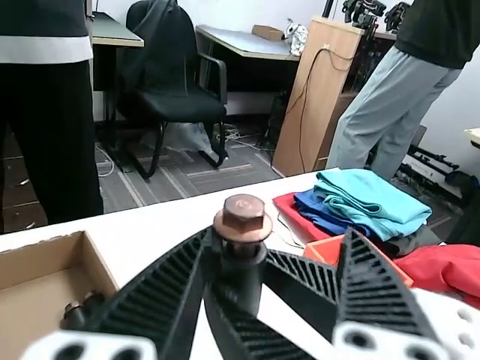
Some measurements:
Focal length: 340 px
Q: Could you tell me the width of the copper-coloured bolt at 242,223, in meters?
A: 0.022
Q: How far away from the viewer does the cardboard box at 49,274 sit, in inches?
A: 15.6
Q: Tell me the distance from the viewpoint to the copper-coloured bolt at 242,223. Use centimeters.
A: 12.1
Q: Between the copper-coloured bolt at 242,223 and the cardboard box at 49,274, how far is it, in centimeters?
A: 36.8
